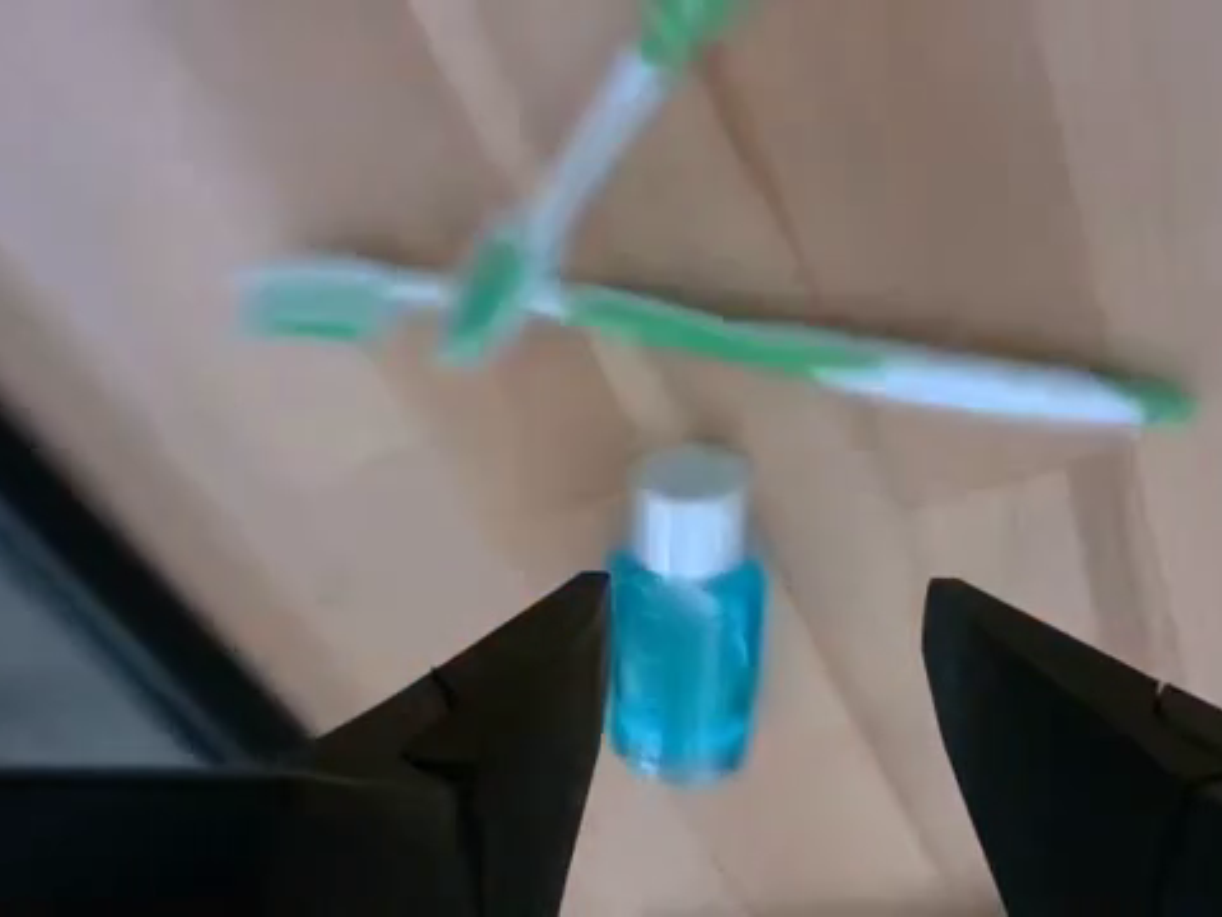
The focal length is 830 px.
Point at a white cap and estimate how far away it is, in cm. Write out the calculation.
Pixel: (691, 482)
Edge pixels: (632, 513), (747, 513)
Apparent span = 747 - 632 = 115 px
True span ≈ 2.2 cm
Depth = focal length * true span / apparent span = 830 * 2.2 / 115 = 15.9 cm
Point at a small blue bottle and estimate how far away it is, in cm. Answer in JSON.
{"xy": [686, 571], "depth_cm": 15.7}
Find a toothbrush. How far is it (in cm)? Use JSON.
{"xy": [322, 296], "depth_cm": 16.3}
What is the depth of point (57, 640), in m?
0.21
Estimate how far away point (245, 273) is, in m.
0.17
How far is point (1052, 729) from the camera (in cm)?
7.3
